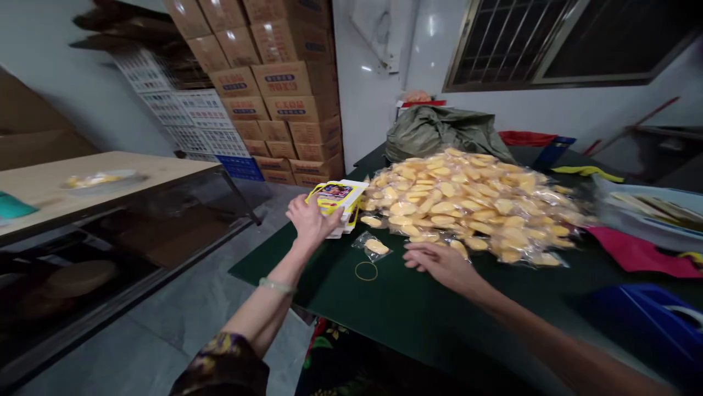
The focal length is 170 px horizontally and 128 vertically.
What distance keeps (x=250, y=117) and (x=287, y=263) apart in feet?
6.642

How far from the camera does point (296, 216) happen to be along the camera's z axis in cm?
33.5

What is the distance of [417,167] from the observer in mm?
617

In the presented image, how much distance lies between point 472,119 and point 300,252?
38.02 inches

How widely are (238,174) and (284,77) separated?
204.1 cm

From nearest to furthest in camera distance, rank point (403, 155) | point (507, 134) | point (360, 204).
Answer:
point (360, 204) < point (403, 155) < point (507, 134)

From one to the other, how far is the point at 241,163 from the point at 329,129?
5.418 feet

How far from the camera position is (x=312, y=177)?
79.41 inches

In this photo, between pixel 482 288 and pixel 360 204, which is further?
pixel 360 204

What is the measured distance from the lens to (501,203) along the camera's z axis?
0.426 meters

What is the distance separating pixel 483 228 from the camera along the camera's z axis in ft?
1.400

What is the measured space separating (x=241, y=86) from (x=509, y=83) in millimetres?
2494

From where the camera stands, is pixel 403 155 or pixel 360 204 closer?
pixel 360 204

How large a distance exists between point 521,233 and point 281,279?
504mm

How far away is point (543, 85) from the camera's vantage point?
161.7 centimetres

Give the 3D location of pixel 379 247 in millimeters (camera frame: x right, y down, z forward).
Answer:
(70, 163, 417)

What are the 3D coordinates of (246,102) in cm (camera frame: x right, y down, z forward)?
(-94.7, -112.7, 158.1)

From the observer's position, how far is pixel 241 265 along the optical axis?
0.414 metres

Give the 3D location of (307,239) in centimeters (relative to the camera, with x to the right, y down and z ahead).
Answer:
(-7.3, 9.9, 29.6)

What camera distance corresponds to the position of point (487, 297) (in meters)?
0.214

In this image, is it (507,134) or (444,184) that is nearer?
(444,184)

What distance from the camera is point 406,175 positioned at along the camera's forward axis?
0.609 meters

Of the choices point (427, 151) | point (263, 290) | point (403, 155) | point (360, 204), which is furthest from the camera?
point (403, 155)
